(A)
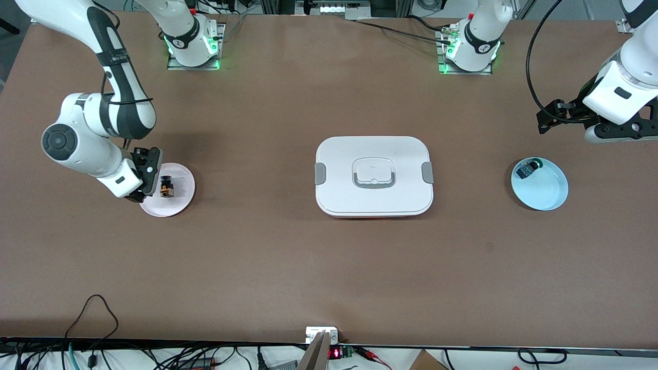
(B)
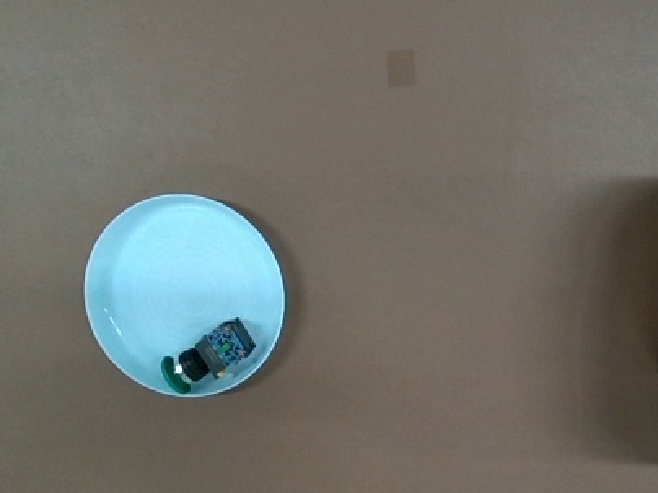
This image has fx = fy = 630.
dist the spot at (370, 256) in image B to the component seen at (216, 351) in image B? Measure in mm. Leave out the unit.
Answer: 161
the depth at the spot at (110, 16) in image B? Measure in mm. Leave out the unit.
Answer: 584
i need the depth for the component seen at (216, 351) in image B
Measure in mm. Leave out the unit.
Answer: 561
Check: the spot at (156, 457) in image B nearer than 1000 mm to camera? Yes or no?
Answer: yes
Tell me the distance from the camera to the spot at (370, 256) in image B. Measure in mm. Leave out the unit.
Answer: 566
